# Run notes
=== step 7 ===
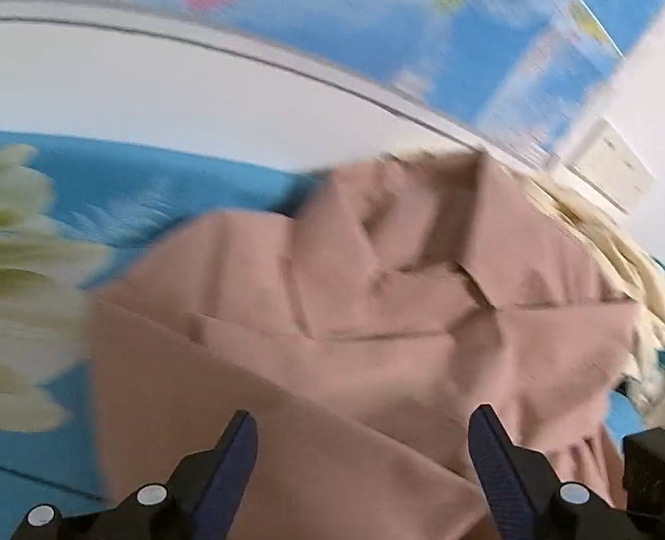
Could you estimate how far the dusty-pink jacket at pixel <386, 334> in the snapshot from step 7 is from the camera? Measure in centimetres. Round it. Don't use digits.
Twenty-nine centimetres.
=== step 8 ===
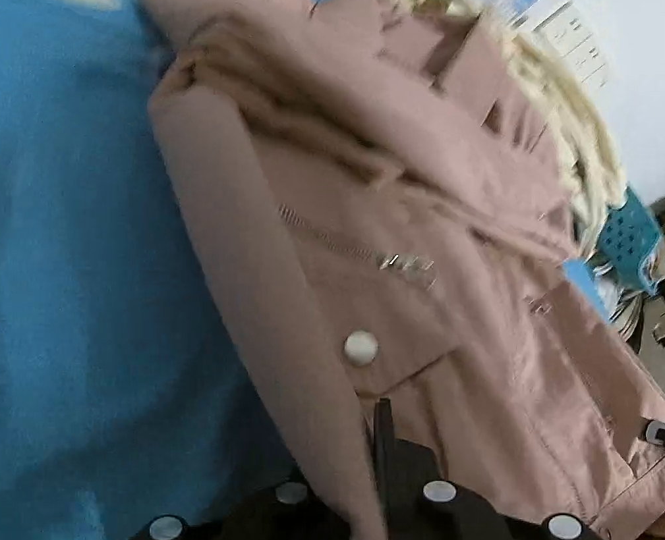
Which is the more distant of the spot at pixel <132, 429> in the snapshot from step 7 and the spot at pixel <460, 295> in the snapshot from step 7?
The spot at pixel <460, 295> in the snapshot from step 7.
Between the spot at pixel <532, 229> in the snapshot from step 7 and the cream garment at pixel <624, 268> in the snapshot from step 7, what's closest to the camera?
The spot at pixel <532, 229> in the snapshot from step 7.
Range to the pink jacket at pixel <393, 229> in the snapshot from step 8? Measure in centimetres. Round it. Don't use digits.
Twenty-two centimetres.
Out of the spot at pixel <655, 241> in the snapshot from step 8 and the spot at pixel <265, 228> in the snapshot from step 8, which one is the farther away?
The spot at pixel <655, 241> in the snapshot from step 8.
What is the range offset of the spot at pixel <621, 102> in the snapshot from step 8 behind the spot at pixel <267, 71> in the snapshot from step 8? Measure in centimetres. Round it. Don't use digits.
Forty-four centimetres.
